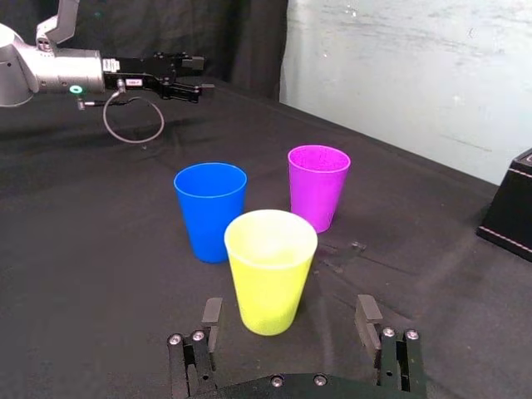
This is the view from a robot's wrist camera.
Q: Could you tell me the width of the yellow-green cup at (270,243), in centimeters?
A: 5.4
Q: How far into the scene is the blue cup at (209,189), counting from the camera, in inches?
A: 12.9
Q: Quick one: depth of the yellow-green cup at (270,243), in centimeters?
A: 25.4
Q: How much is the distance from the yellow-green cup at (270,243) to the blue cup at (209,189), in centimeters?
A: 10.5
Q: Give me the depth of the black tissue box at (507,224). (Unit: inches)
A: 13.4
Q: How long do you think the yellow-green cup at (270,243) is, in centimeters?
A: 9.2
